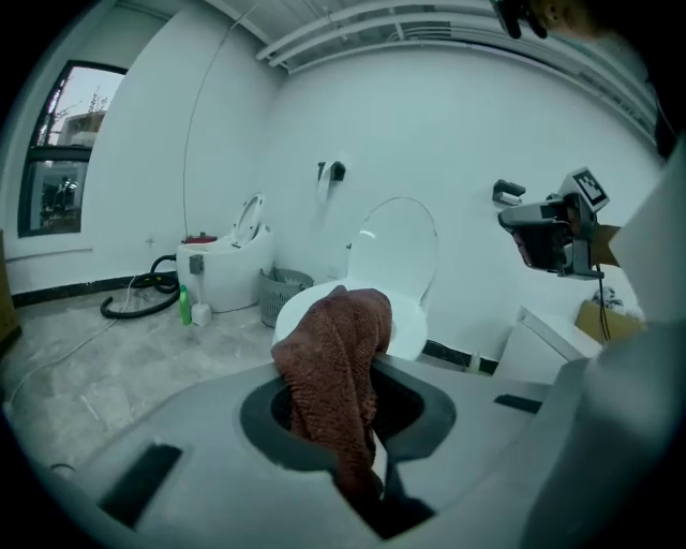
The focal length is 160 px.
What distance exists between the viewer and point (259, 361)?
642 mm

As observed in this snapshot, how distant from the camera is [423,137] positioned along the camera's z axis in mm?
796

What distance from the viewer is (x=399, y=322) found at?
0.440 metres

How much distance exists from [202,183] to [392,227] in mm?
1729

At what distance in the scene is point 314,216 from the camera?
1202 mm

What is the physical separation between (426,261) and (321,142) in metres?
1.257

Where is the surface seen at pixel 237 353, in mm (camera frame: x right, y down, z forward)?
(-503, 386, 649)

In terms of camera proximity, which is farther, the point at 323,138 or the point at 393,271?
the point at 323,138

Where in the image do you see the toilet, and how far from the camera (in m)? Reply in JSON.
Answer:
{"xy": [400, 263], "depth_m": 0.630}

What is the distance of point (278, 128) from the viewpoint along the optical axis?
4.251ft

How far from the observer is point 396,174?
91.3cm

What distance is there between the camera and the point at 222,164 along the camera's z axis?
1206 millimetres

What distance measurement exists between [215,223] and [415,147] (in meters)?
1.866

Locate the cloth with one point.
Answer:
(336, 370)

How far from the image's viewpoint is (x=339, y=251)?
1.142 m

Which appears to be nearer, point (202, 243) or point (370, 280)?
point (370, 280)

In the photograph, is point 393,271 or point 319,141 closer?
point 393,271

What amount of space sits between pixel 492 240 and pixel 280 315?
1102 millimetres

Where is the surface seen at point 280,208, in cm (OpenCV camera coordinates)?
(-56.1, -58.0, 134.9)
